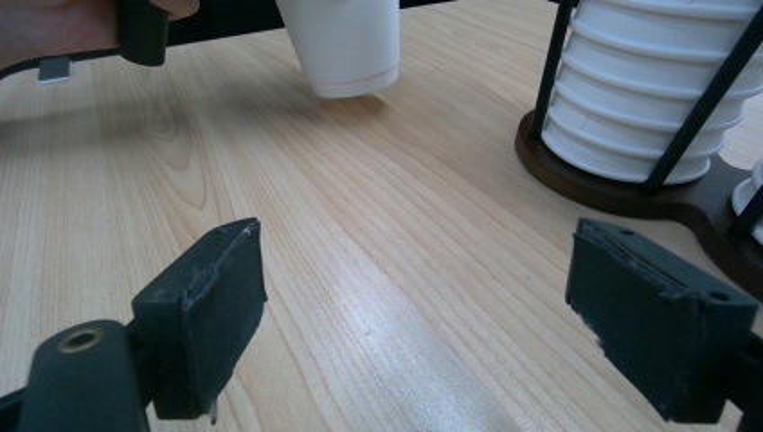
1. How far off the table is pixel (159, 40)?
Around 2 inches
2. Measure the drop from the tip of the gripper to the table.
Around 2 inches
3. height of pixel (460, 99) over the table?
Around 0 inches
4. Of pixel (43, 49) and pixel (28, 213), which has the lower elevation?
Pixel (28, 213)
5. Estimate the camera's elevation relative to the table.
Around 5 inches
